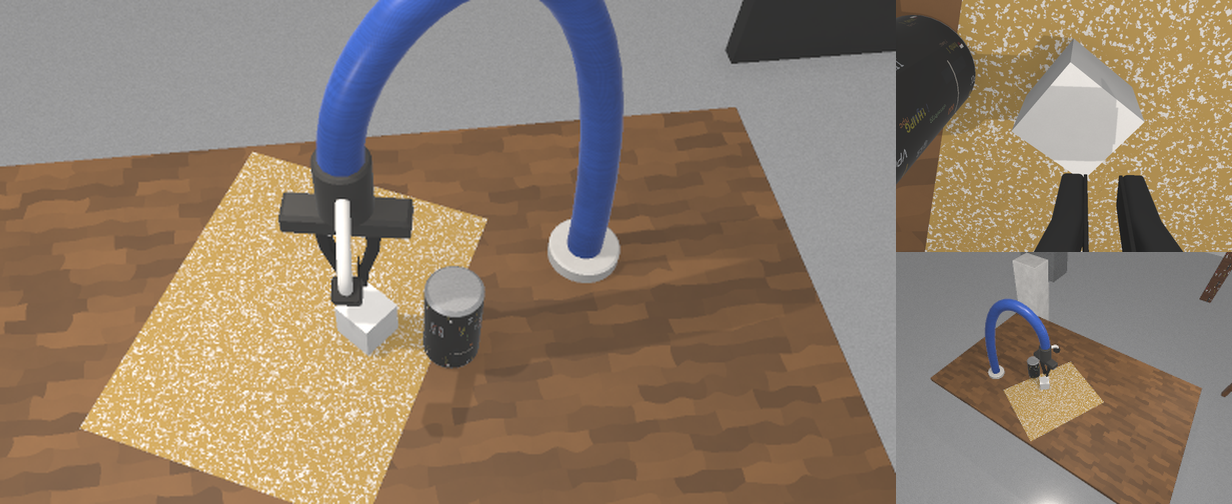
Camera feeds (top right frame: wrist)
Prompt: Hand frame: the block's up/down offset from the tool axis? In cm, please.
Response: 0.7 up

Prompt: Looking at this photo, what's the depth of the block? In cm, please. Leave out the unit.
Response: 17.3

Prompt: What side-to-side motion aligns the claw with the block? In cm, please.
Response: 0.9 left

